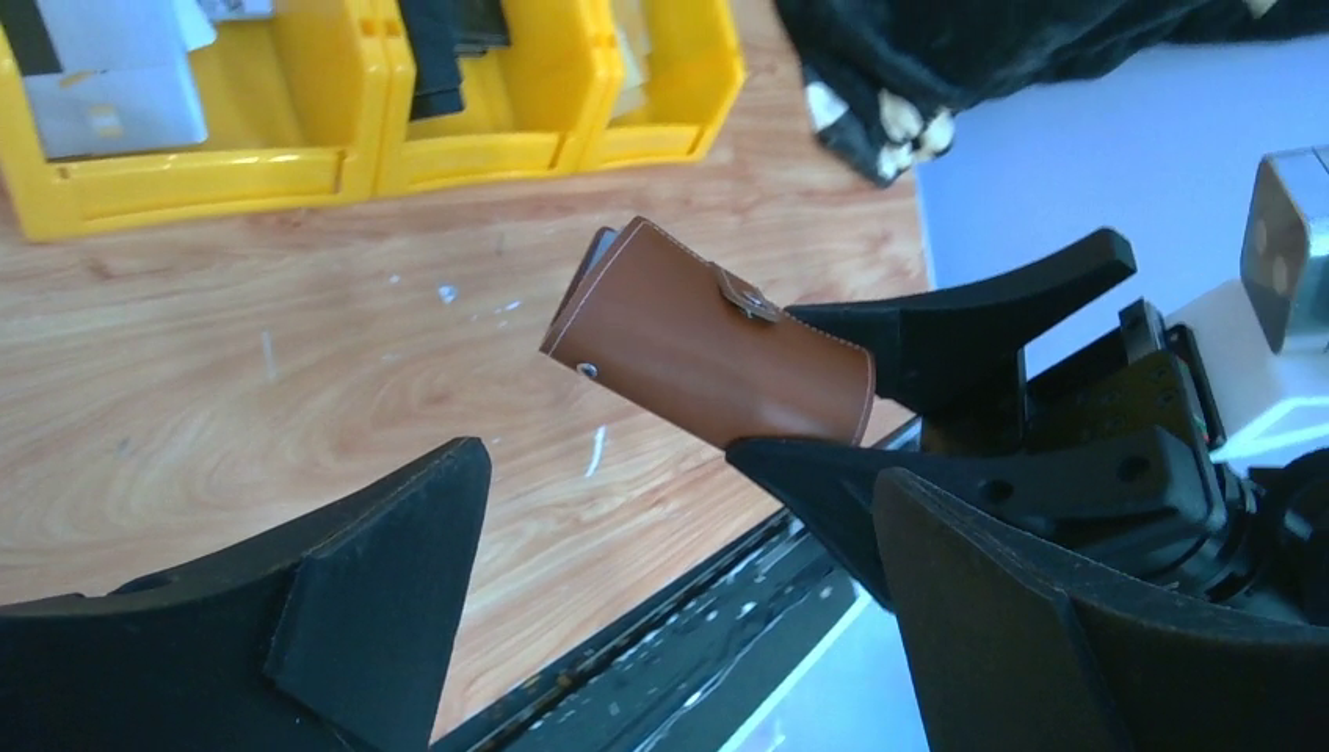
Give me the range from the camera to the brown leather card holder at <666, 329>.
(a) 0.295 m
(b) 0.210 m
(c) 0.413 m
b
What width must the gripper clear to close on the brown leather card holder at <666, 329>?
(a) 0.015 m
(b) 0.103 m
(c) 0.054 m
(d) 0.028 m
c
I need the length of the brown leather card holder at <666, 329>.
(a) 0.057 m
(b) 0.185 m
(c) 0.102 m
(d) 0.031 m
c
